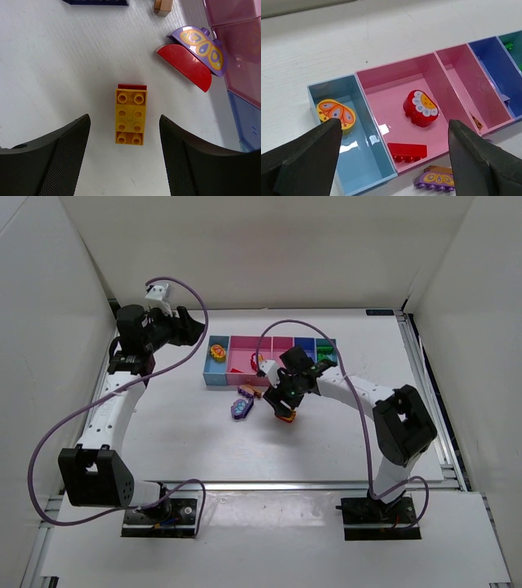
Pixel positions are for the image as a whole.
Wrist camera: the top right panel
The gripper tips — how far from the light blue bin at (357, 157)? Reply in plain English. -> The Euclidean distance from the gripper fingertips to the light blue bin at (357, 157) is 11.8 inches.
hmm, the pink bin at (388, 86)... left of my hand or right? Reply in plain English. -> With the gripper as reference, the pink bin at (388, 86) sits to the left.
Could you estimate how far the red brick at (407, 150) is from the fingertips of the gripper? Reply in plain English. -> The Euclidean distance from the gripper fingertips to the red brick at (407, 150) is 11.1 inches.
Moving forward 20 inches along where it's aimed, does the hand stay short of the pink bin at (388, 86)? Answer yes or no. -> no
